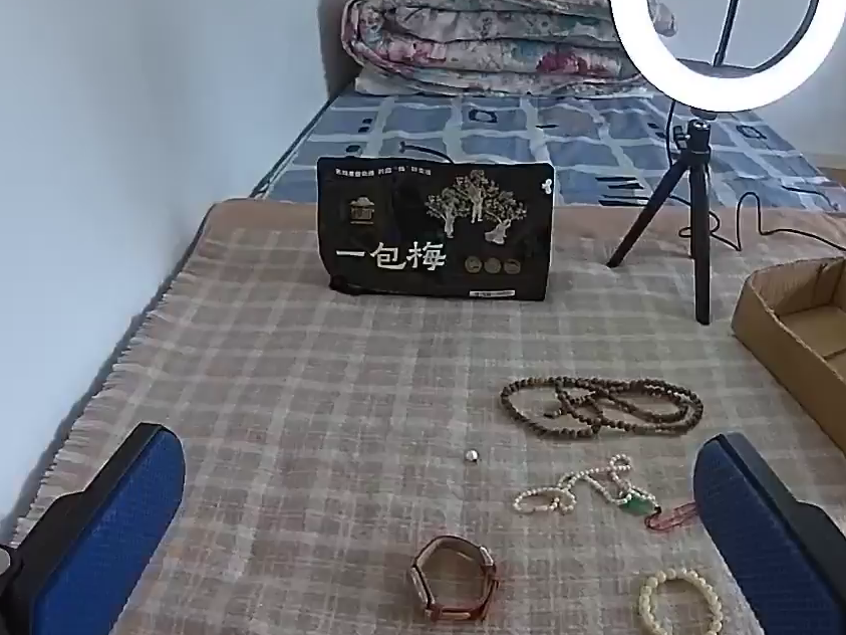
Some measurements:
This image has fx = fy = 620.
Q: Down or up in the picture: which way must the black snack bag seen at (x=437, y=232) go to end up at the green pendant?
A: down
Q: Suppose the black snack bag seen at (x=437, y=232) doesn't move. Would the green pendant have to travel farther from the camera or closer to the camera to reach it?
A: farther
Q: Relative to the black snack bag seen at (x=437, y=232), is the green pendant on the left or the right in the image?
A: right
